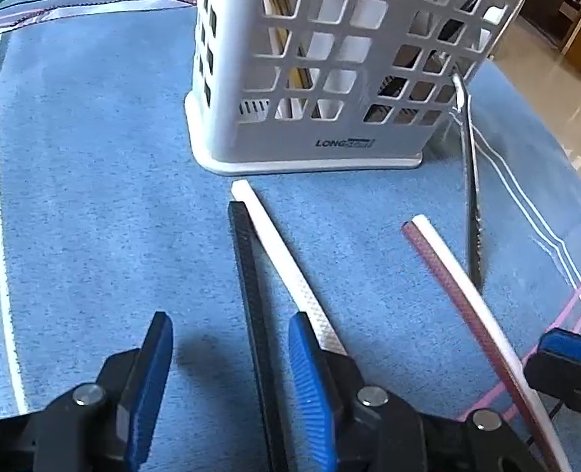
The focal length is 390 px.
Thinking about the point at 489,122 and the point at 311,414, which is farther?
the point at 489,122

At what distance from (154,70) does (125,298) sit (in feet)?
0.477

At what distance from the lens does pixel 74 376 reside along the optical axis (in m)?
0.109

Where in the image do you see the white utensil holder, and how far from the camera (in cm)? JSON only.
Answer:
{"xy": [329, 30], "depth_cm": 12.7}

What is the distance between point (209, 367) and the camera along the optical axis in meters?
0.127

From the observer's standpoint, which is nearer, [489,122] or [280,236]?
[280,236]

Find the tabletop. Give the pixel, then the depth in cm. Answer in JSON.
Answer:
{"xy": [101, 200], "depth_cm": 15.1}

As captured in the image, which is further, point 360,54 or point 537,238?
point 537,238

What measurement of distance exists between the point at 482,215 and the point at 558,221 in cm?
9.1

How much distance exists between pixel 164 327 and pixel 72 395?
0.129 feet

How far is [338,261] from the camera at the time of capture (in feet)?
0.553

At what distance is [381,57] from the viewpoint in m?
0.145

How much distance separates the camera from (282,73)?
0.461 ft

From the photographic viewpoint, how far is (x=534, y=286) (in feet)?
0.649

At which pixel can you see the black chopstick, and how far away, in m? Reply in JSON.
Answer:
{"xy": [258, 328], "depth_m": 0.139}

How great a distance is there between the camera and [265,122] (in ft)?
0.532

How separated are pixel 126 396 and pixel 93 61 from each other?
0.673ft

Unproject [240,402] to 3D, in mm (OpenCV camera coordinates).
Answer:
(-15, 57, 123)

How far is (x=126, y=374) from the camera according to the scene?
8.3cm

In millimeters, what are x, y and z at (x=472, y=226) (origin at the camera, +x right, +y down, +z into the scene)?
(92, -4, 182)
